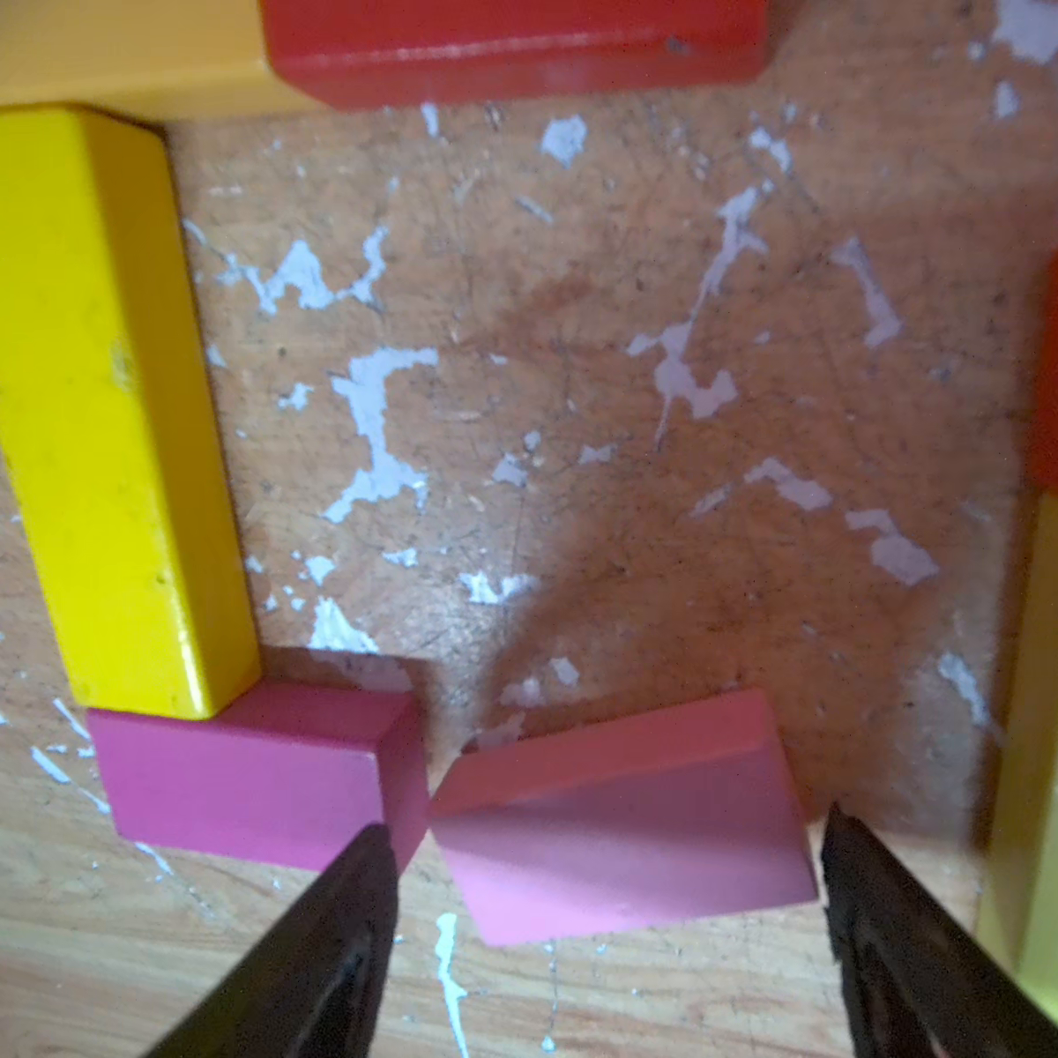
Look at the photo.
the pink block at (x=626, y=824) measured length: 60 mm.
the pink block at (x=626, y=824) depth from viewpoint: 95 mm.
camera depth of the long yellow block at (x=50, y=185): 85 mm.
